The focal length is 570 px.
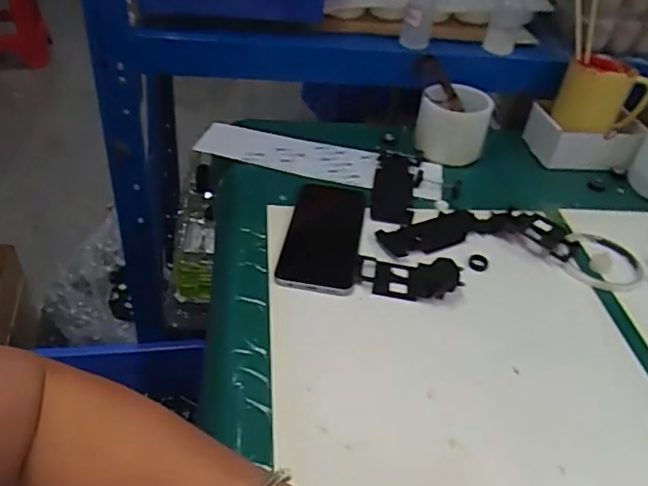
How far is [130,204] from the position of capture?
33.27 inches

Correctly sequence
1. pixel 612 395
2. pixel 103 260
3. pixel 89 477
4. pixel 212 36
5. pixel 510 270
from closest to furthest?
pixel 89 477 → pixel 612 395 → pixel 510 270 → pixel 212 36 → pixel 103 260

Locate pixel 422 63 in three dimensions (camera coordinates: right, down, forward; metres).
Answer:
(0.118, -0.216, 0.687)

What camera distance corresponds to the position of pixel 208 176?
1.089 m

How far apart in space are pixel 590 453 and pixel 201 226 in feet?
2.285

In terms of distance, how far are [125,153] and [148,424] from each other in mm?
526

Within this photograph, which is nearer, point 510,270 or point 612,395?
point 612,395

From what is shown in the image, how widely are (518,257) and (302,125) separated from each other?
1.043 feet

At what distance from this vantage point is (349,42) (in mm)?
738

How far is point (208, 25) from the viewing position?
715 millimetres

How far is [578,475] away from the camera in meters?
0.405

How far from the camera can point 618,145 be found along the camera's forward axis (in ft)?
2.336

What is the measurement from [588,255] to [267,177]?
0.370 m

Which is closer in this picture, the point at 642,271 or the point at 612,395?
the point at 612,395

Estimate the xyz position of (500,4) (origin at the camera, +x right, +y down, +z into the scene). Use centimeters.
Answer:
(22.3, -30.2, 72.3)

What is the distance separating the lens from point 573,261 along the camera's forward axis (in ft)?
1.911

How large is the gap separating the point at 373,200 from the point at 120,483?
0.406 m

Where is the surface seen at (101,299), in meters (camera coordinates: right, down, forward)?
(-0.452, 0.115, 1.159)

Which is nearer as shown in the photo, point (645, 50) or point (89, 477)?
point (89, 477)

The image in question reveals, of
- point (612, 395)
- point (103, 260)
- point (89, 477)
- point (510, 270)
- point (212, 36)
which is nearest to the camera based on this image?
point (89, 477)

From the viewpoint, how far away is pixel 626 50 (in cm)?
76.9

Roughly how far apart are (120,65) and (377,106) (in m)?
0.346

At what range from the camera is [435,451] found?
40.9 centimetres
